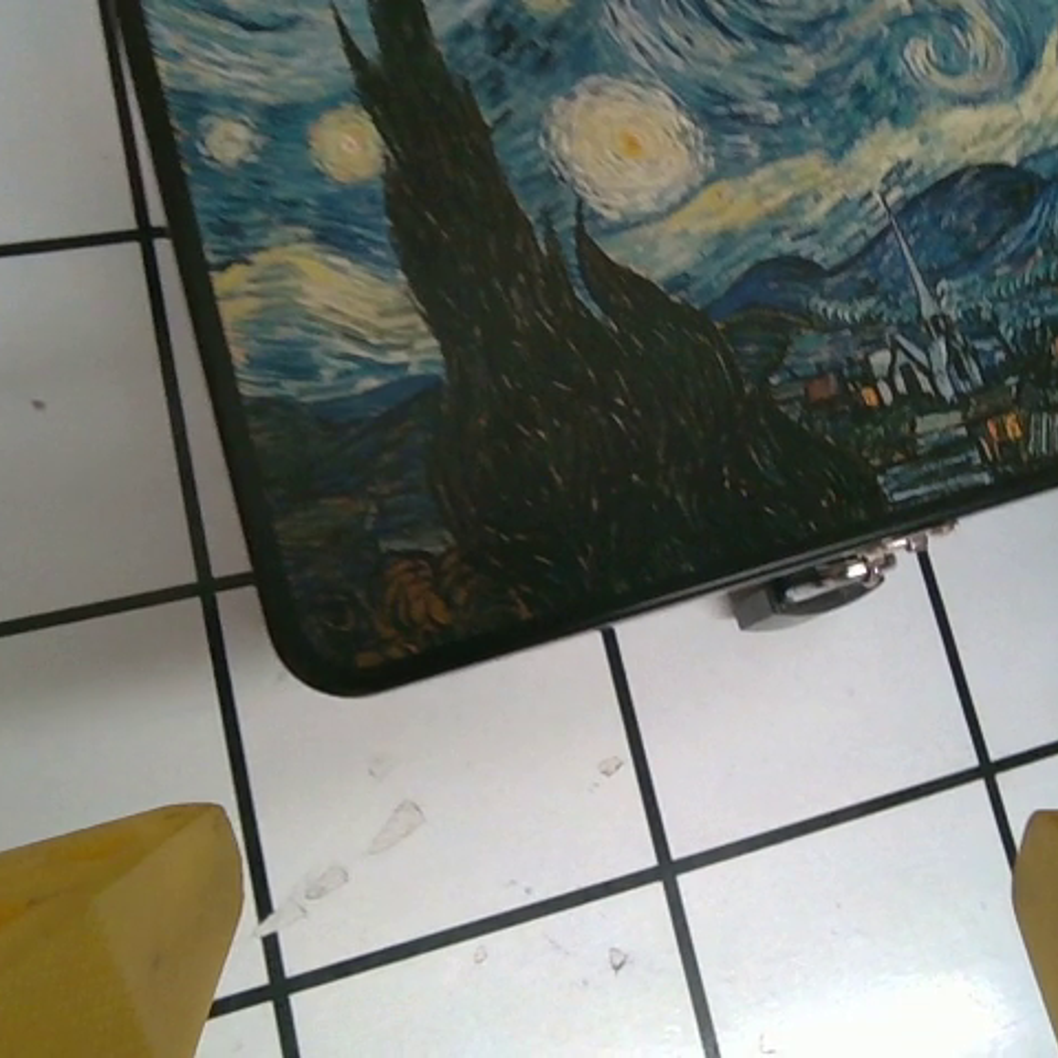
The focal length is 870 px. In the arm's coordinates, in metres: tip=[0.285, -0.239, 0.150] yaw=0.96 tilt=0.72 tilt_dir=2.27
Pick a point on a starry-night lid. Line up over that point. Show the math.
Starry-night lid: at (642, 265)
Spot straight below the gripper: (503, 783)
Offset right in the image: about 0.015 m
Offset up in the image: about 0.101 m
Image right, in the arm's axes = (cos(yaw), sin(yaw)) = (cos(0.96), sin(0.96)) = (0.574, 0.819)
Image up, in the arm's axes = (-sin(yaw), cos(yaw)) = (-0.819, 0.574)
Move = offset right * image right + offset up * image up = 0.015 * (0.574, 0.819) + 0.101 * (-0.819, 0.574) = (-0.074, 0.070) m
New position = tip + move = (0.285, -0.239) + (-0.074, 0.070) = (0.211, -0.169) m
Length of the move = sqrt((-0.074)^2 + 0.070^2) = 0.102 m
Lined up before moving (within 0.02 m)? 0.102 >= 0.02, so no
